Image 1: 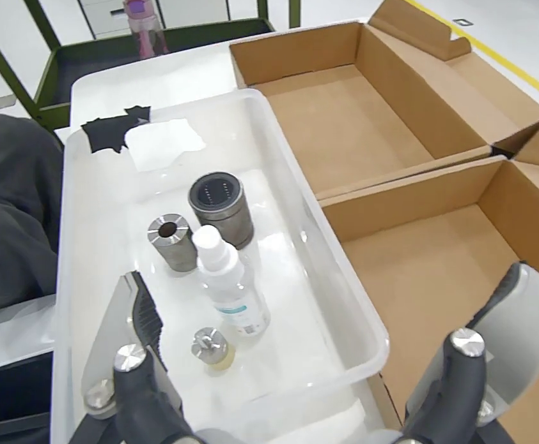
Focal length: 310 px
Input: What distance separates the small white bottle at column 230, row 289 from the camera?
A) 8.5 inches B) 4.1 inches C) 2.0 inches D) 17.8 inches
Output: A)
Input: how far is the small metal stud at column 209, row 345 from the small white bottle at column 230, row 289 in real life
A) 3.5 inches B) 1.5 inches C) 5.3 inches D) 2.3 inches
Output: D)
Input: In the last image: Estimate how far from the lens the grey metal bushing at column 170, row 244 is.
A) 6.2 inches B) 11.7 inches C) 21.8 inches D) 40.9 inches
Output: B)
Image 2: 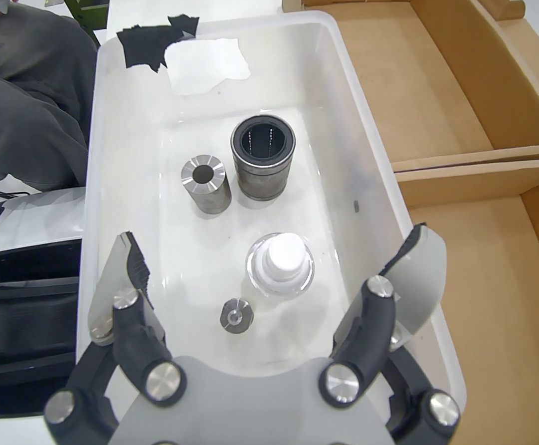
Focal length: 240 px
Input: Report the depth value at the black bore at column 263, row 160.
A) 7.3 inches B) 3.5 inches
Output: A)
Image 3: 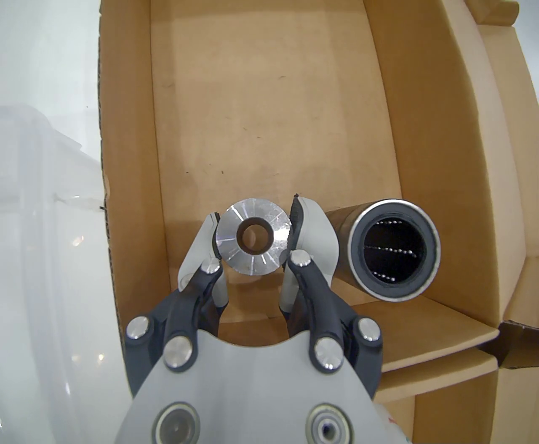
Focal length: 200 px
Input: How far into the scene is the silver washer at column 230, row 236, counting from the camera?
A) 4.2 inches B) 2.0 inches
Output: A)
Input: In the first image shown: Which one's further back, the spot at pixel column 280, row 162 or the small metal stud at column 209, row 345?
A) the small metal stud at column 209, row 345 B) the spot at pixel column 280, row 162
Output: B)
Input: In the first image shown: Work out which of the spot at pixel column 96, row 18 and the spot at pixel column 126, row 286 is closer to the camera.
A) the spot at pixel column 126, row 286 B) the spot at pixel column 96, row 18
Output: A)
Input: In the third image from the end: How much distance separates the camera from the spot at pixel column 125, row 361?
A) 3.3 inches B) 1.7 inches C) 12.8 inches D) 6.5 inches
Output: A)
